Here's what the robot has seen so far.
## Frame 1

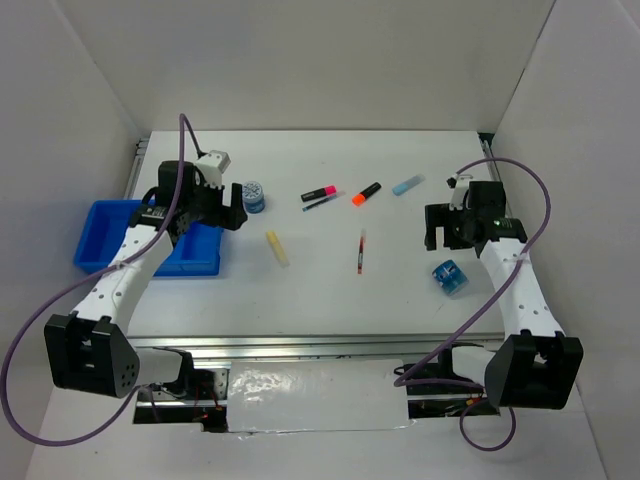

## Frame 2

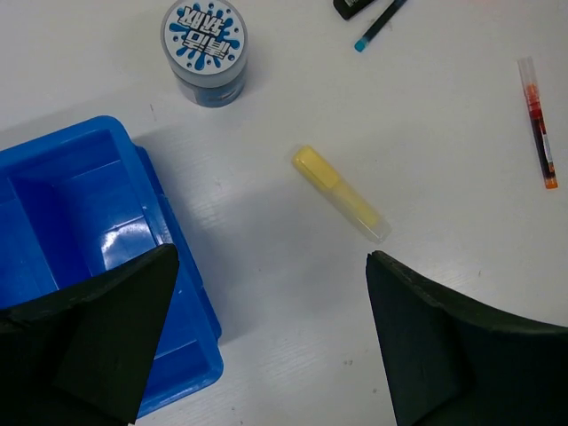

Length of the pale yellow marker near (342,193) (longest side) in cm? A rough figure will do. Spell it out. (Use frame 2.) twelve centimetres
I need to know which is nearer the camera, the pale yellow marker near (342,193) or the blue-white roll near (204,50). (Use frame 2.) the blue-white roll
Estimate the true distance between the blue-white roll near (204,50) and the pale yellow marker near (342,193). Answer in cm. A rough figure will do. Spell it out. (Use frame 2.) seventeen centimetres
